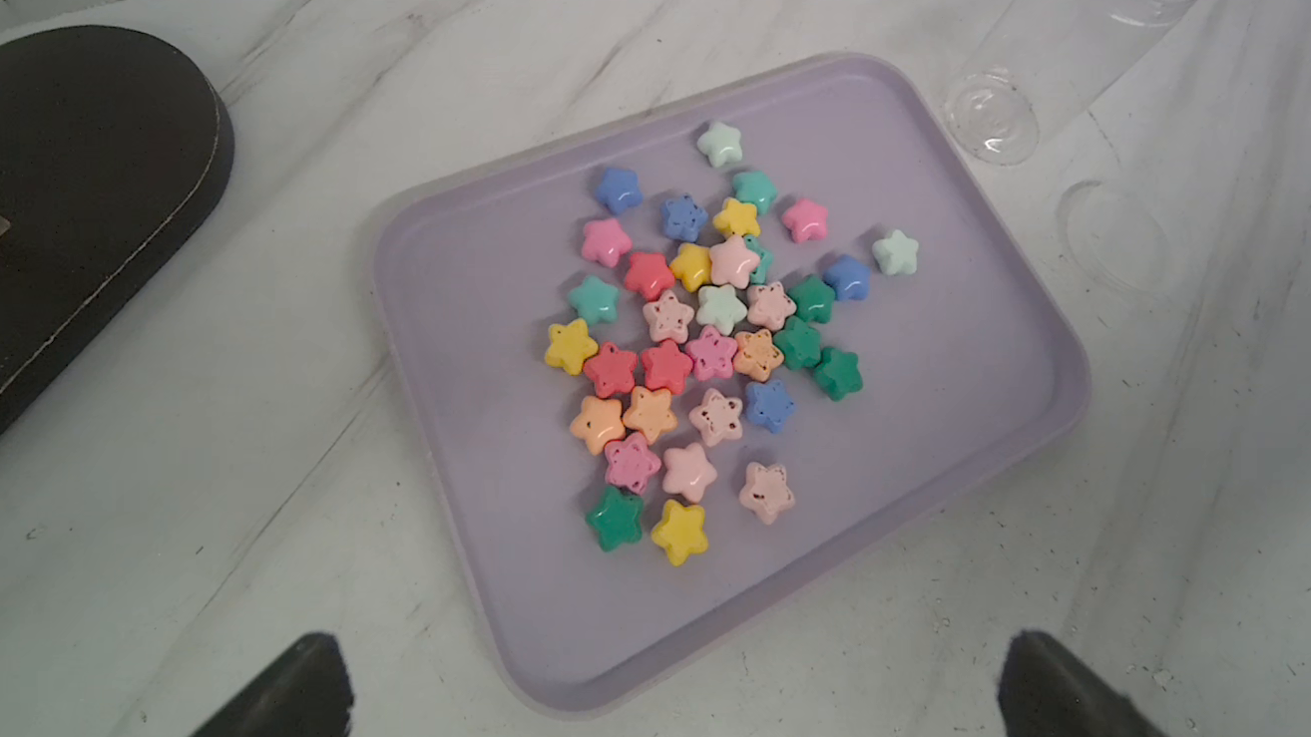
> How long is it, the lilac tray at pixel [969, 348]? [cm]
around 30.8 centimeters
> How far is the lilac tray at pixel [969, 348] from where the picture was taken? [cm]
33.8 centimeters or so.
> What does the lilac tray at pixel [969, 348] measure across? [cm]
The lilac tray at pixel [969, 348]: about 21.6 centimeters.
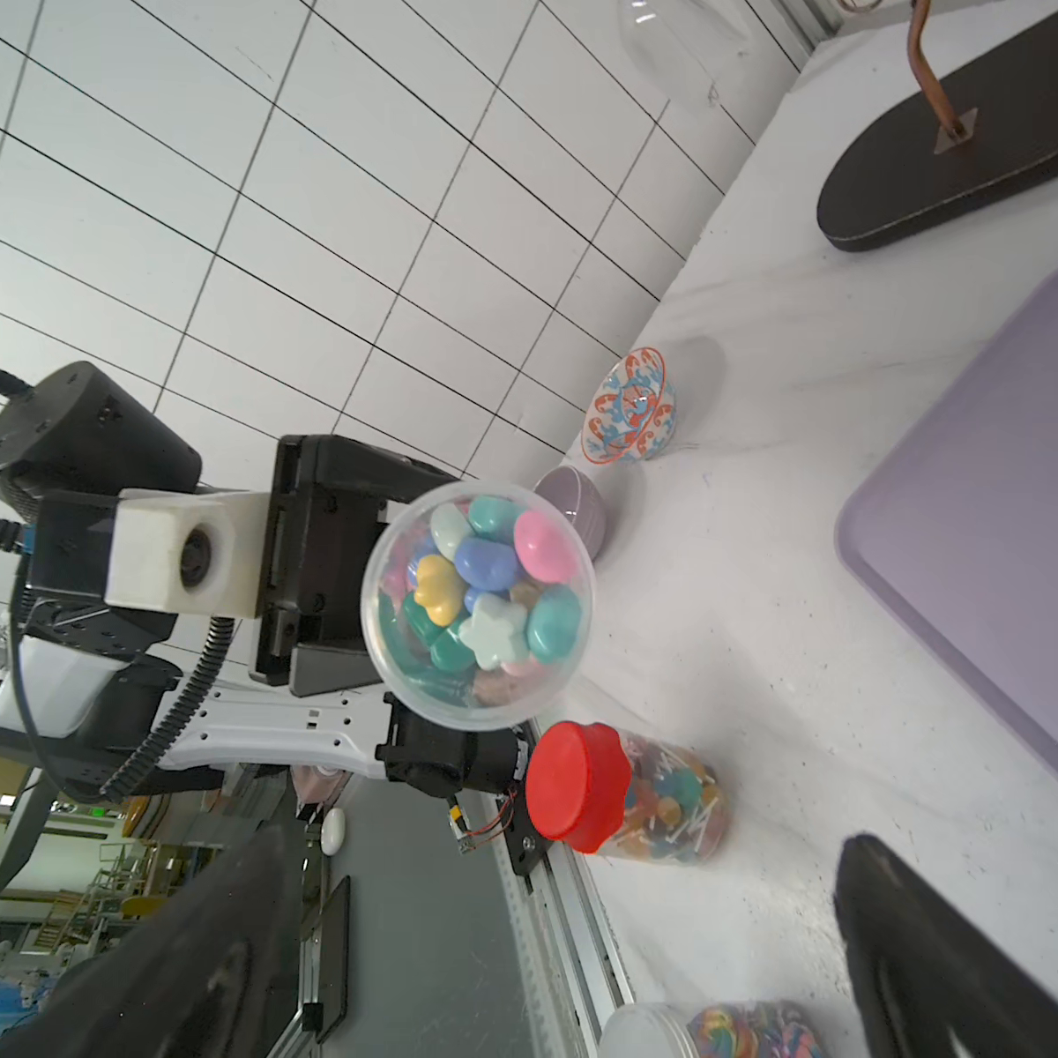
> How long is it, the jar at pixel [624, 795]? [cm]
around 14.0 centimeters
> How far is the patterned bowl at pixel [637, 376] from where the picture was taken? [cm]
62.9 centimeters or so.
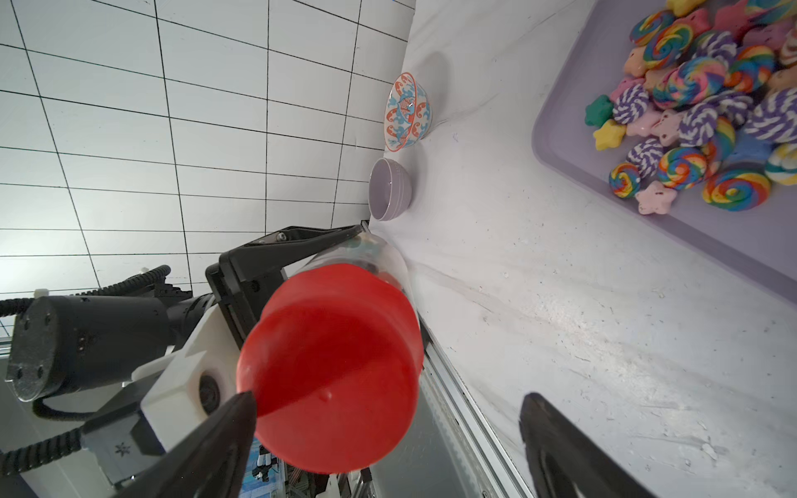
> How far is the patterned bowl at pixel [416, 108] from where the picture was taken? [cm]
45.3 centimeters or so.
